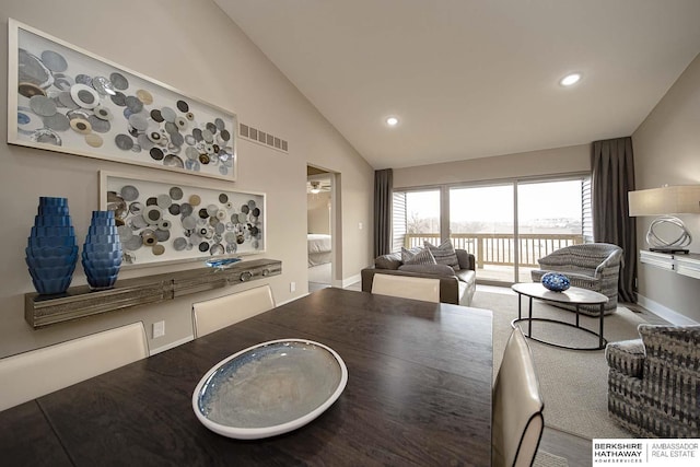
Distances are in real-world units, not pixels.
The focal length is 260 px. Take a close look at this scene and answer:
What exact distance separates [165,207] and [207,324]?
1.44 meters

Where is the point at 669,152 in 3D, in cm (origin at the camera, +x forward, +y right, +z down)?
(290, 361, -91)

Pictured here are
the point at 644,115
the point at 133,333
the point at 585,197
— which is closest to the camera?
the point at 133,333

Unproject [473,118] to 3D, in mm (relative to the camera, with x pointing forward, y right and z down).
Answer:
(3643, 1746, -1630)

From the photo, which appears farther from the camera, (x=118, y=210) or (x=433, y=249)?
(x=433, y=249)

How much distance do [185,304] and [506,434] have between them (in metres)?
2.50

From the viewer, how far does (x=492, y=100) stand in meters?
3.25

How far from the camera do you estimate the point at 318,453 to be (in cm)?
51

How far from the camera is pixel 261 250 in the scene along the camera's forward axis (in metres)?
3.02

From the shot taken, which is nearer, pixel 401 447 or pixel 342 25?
pixel 401 447

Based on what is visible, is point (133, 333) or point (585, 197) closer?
point (133, 333)

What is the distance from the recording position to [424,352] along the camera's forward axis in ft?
2.99

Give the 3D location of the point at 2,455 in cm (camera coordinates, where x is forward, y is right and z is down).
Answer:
(50, -68, 43)

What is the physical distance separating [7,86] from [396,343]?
2.53 metres

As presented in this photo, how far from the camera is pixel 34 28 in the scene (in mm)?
1549

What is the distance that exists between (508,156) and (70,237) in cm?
551

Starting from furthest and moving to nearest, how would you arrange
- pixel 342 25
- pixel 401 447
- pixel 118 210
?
pixel 342 25, pixel 118 210, pixel 401 447

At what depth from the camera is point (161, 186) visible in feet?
7.07

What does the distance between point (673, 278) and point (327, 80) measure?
4618 mm

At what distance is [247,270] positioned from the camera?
2561mm

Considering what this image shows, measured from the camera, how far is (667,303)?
9.63 feet

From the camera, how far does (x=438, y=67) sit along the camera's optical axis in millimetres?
2873

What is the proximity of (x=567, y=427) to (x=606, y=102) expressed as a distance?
12.0 feet
